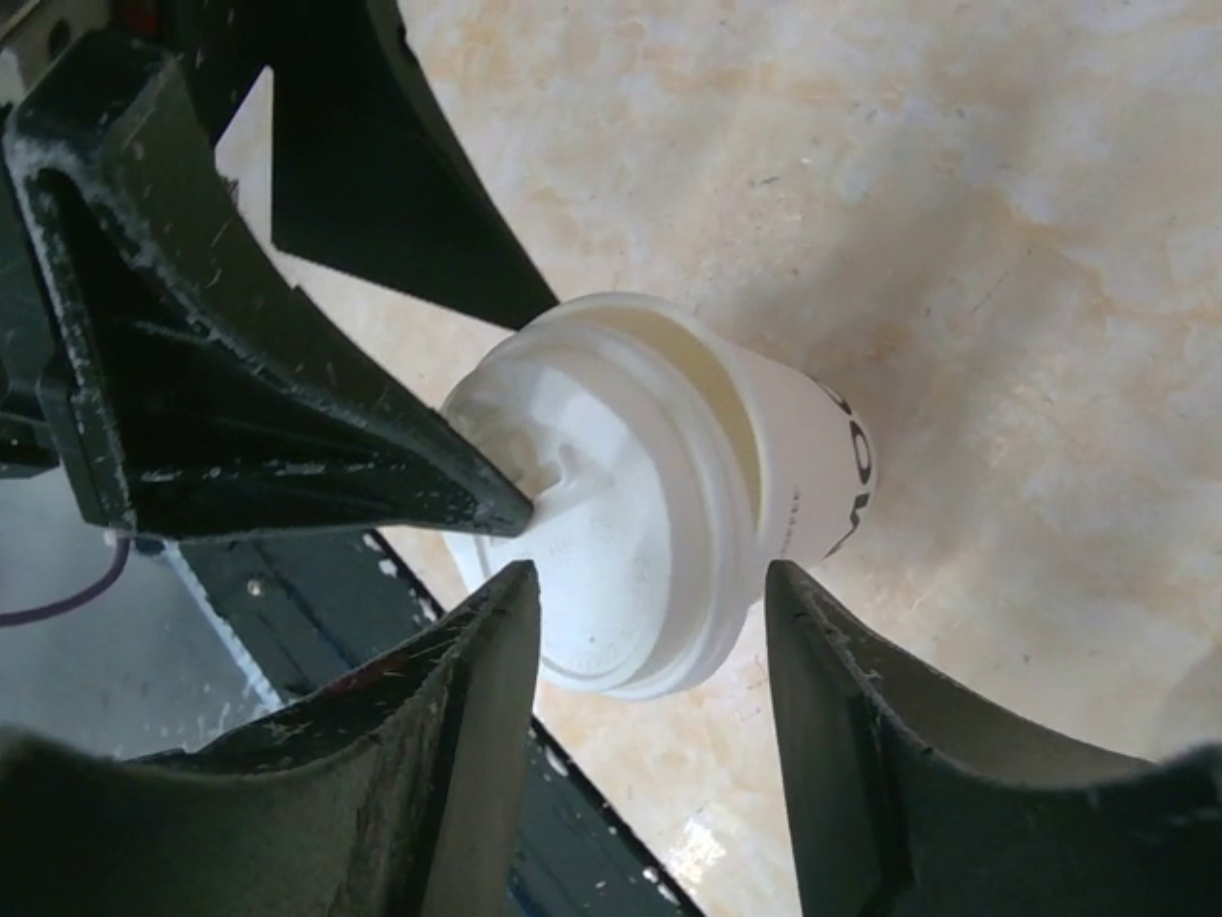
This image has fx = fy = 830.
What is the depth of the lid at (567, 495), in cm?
19.0
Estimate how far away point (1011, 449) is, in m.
0.246
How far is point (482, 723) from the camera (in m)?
0.095
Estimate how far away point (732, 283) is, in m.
0.294
